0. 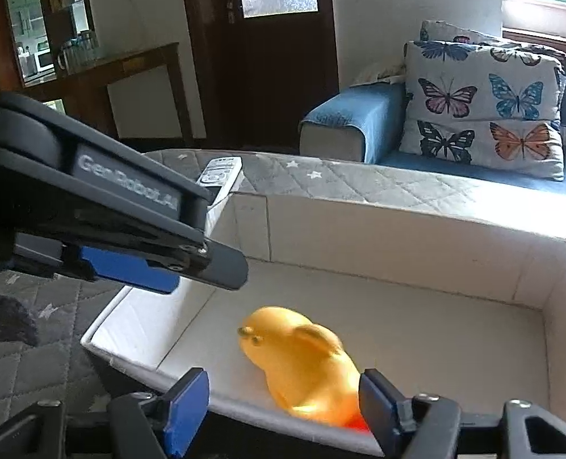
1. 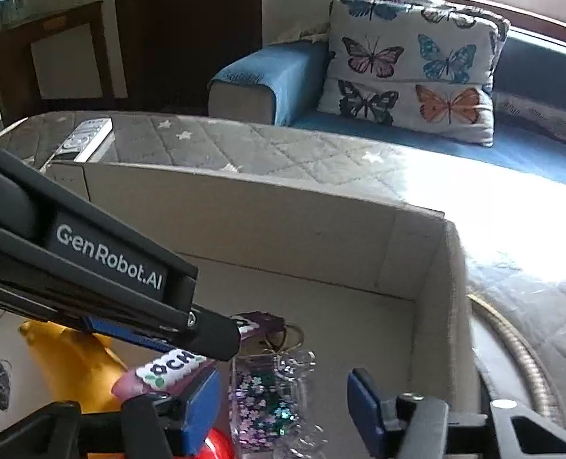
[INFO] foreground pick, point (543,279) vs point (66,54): point (543,279)
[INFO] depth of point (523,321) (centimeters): 25
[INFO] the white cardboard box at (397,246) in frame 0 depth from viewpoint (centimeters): 32
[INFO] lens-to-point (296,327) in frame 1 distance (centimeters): 25
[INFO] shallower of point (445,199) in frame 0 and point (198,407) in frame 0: point (198,407) in frame 0
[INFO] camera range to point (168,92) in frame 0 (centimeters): 245
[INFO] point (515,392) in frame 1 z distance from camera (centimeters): 21
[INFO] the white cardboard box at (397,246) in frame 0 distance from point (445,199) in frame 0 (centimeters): 19
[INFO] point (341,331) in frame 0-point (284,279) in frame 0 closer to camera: point (341,331) in frame 0
